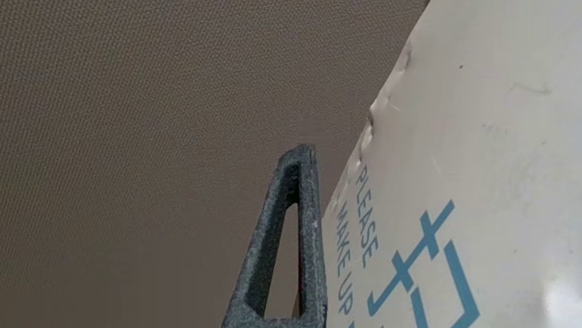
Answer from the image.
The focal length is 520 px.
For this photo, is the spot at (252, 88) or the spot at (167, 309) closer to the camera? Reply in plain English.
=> Out of the spot at (252, 88) and the spot at (167, 309), closest to the camera is the spot at (252, 88).
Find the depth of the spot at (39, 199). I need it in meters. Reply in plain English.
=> The spot at (39, 199) has a depth from the camera of 0.242 m.
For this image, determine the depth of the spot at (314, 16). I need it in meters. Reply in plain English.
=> The depth at the spot at (314, 16) is 0.223 m.
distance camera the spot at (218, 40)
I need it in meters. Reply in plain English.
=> In camera coordinates, the spot at (218, 40) has a depth of 0.217 m.
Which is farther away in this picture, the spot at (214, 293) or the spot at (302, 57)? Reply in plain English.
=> For the spot at (214, 293) versus the spot at (302, 57), the deeper object is the spot at (214, 293).
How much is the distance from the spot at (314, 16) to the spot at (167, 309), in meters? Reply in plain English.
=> The actual distance between the spot at (314, 16) and the spot at (167, 309) is close to 0.205 m.
